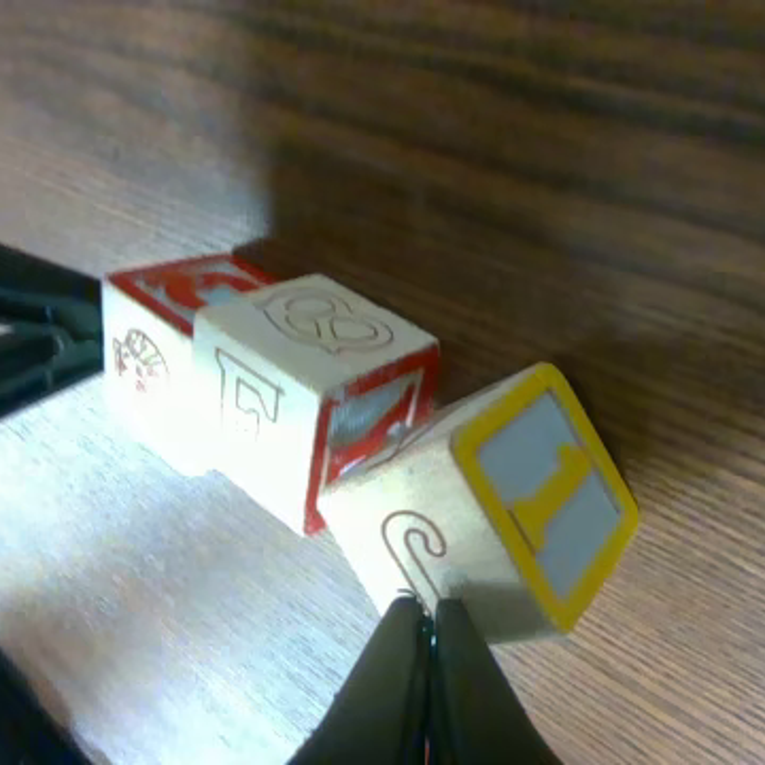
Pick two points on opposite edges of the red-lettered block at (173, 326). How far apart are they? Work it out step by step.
Actual span ≈ 3.9 cm
Edges: (136, 437), (196, 258)
Apparent span = √((196 - 136)² + (437 - 258)²) = 189 px
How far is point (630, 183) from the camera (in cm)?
9.4
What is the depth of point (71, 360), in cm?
14.1
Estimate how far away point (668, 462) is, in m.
0.102
